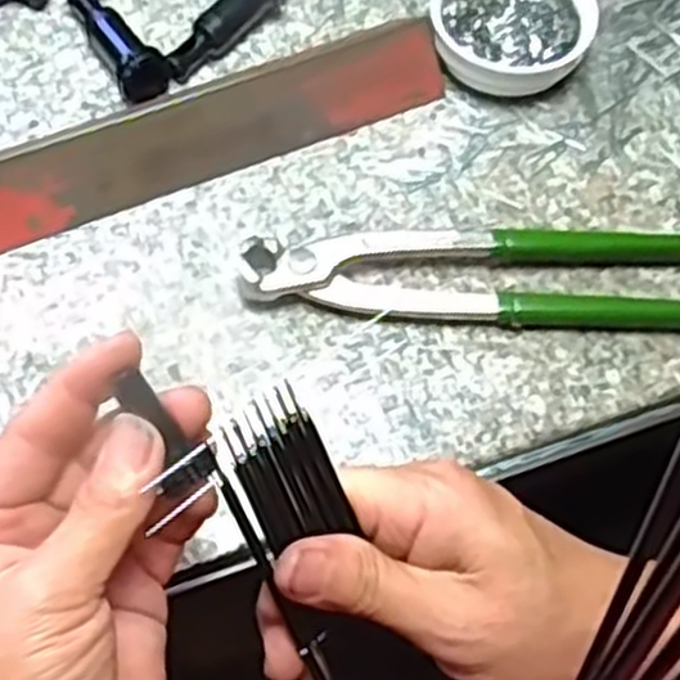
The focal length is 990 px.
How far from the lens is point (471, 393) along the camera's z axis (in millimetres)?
388

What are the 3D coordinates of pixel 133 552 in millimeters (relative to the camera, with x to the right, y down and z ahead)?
(-64, 65, 297)

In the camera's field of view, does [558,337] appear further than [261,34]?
No

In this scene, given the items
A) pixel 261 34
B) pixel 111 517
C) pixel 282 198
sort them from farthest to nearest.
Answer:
pixel 261 34 > pixel 282 198 > pixel 111 517

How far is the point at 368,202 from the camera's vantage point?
427 millimetres

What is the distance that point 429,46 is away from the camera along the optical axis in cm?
44.7

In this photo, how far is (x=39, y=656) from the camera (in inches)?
9.37

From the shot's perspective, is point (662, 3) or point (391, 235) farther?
point (662, 3)

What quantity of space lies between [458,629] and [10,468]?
0.447ft

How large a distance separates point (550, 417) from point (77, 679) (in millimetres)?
214

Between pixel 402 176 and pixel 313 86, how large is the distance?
55 millimetres

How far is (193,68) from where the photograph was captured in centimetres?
45.1

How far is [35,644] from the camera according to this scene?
0.783 ft

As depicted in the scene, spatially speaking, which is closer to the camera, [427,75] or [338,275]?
[338,275]

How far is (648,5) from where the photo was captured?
1.612 ft

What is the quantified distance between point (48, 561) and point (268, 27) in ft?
1.00

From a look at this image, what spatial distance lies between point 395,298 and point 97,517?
177mm

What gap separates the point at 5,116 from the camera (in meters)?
0.44

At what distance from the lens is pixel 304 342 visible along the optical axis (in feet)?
1.29

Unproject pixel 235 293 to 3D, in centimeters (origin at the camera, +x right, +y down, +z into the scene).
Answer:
(-4.3, -1.9, 40.2)

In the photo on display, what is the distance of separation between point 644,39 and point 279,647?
1.109ft

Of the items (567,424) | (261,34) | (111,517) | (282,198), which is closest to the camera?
(111,517)

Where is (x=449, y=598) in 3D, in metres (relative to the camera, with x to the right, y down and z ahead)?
(0.032, 0.075, 0.286)
